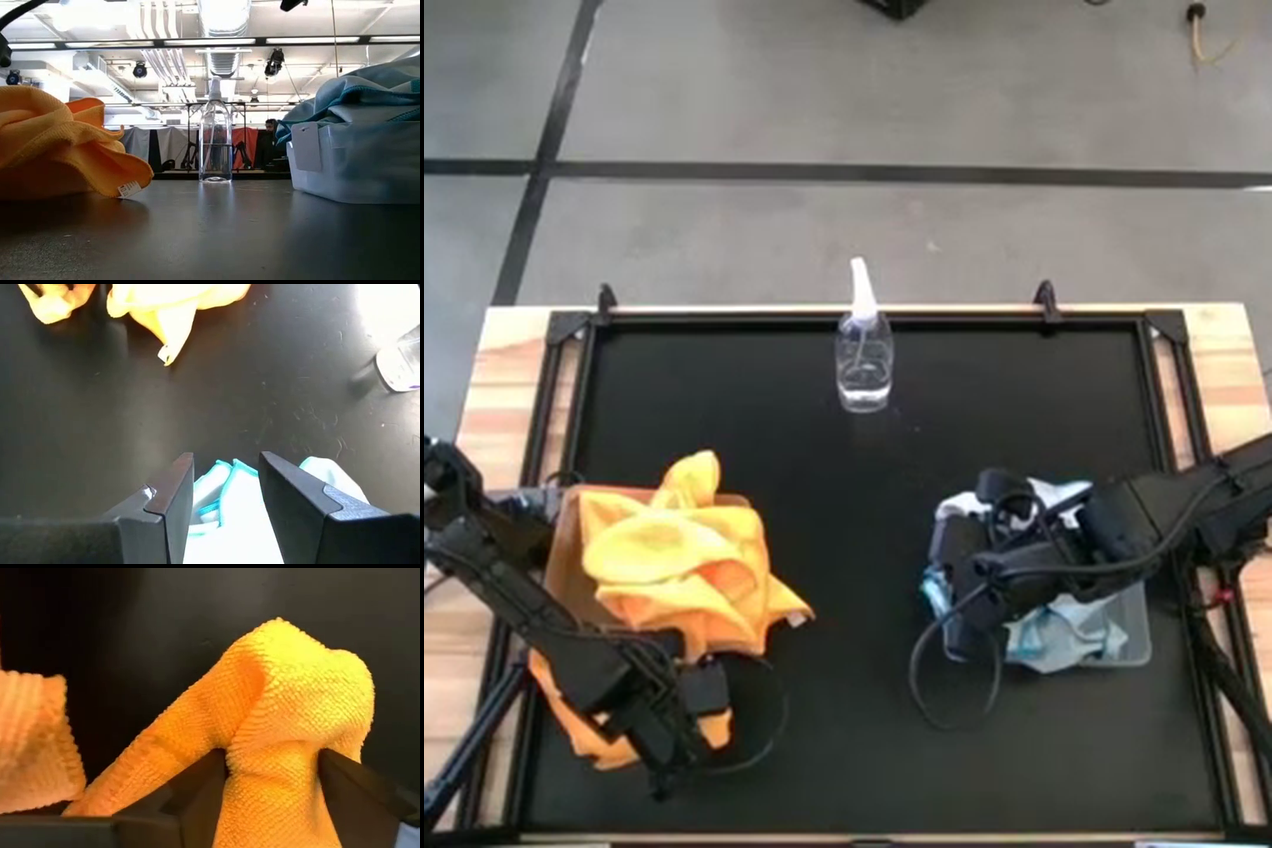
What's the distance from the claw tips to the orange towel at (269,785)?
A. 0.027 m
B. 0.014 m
B.
